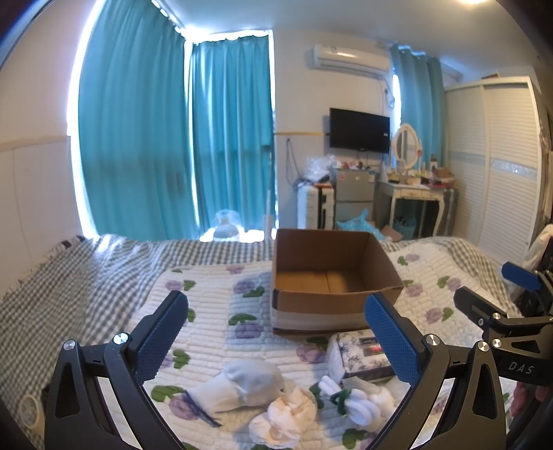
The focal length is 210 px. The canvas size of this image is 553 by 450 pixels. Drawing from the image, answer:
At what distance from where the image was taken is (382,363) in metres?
0.224

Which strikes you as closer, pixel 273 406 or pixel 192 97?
pixel 273 406

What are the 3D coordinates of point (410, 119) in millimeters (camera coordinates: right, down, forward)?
(1559, -1301, 1834)

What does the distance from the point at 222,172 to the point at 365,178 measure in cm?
146.6

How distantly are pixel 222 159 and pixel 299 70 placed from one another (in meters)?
1.289

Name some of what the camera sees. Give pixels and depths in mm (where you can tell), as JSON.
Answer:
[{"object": "crumpled white cloth", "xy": [287, 415], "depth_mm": 173}, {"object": "white cap", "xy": [242, 384], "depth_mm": 209}, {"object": "grey checked sheet", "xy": [69, 270]}, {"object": "floral tissue pack", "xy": [359, 353], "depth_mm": 243}]

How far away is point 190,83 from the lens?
69.44 inches

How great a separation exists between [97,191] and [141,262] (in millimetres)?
693

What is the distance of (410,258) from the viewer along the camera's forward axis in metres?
0.504

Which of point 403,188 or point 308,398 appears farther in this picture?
point 403,188

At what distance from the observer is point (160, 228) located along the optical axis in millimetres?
1507

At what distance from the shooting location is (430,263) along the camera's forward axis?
450 millimetres

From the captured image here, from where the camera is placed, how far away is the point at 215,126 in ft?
6.615

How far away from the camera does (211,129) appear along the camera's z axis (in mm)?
2020

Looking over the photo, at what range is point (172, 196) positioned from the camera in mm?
1712

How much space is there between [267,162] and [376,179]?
1.194 meters

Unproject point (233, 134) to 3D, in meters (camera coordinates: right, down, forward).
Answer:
(-0.441, -1.044, 2.065)

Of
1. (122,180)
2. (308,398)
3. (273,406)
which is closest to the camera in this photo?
(273,406)
